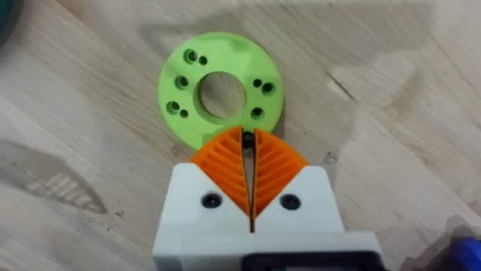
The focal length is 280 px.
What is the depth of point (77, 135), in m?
0.225
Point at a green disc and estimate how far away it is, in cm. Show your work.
Location: (214, 52)
Opposite edges: (158, 101), (278, 72)
Size in the image = √((278 − 158)² + (101 − 72)²) = 123 px
Physical size ≈ 8.6 cm
Depth = focal length × physical size ÷ size in the image = 280 × 8.6 ÷ 123 = 19.6 cm
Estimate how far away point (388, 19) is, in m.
0.193
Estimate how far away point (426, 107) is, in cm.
21.0
